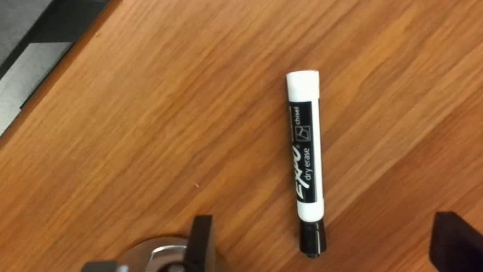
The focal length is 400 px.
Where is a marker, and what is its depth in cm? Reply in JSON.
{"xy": [301, 80], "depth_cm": 23.3}
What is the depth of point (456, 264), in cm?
14.0
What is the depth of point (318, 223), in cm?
26.6
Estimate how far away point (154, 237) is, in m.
0.27
